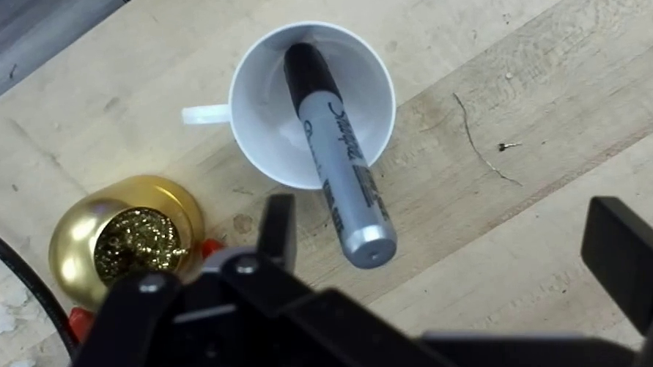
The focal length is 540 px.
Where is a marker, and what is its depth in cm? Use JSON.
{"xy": [352, 196], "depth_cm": 20.1}
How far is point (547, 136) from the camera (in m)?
0.312
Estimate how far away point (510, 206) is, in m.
0.320
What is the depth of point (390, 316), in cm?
33.4
